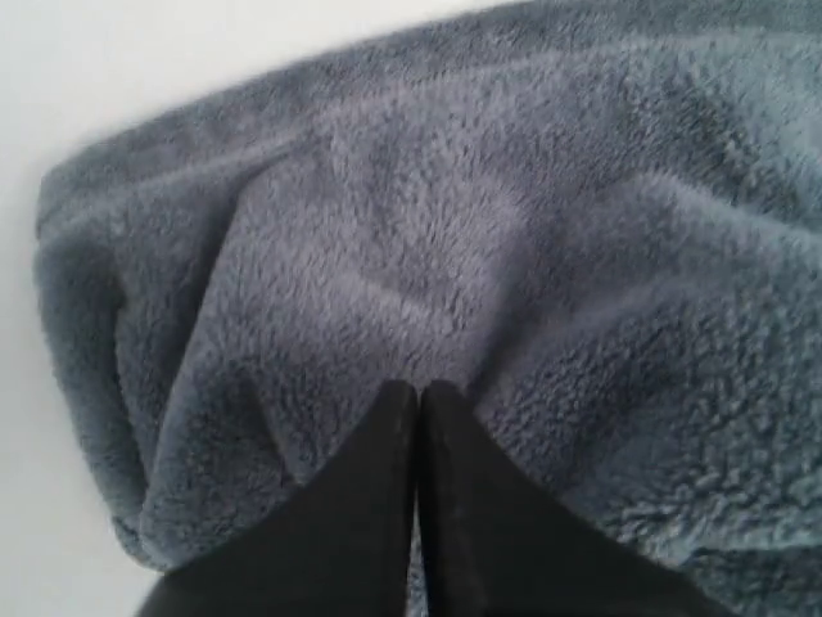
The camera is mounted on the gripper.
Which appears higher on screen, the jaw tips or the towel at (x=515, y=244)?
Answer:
In the picture, the towel at (x=515, y=244) appears higher than the jaw tips.
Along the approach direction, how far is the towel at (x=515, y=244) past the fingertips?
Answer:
About 7.6 cm, forward only.
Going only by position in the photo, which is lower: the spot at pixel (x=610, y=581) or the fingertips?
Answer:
The spot at pixel (x=610, y=581) is lower in the photo.
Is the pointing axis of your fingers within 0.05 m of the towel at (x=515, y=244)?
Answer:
Yes
